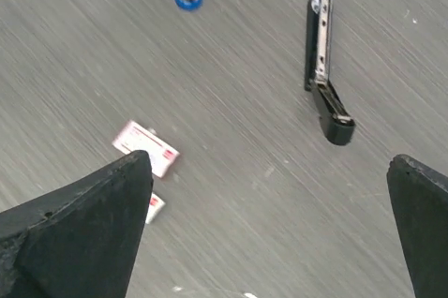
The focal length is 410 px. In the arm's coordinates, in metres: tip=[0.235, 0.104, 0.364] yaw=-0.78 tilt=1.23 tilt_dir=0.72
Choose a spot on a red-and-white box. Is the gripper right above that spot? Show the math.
Red-and-white box: at (134, 140)
Spot straight below the gripper: (212, 229)
Gap right in the image ≈ -0.097 m
Gap up in the image ≈ 0.100 m
Image right, in the arm's axes = (cos(yaw), sin(yaw)) = (cos(-0.78), sin(-0.78)) = (0.711, -0.703)
Image up, in the arm's axes = (-sin(yaw), cos(yaw)) = (0.703, 0.711)
Move = gap right × image right + gap up × image up = -0.097 × (0.711, -0.703) + 0.100 × (0.703, 0.711) = (0.001, 0.139) m
Goal = tip + move = (0.235, 0.104) + (0.001, 0.139) = (0.236, 0.243) m
Distance to move = √(0.001² + 0.139²) = 0.139 m
Lined up (within 0.02 m)? 0.139 ≥ 0.02, so no
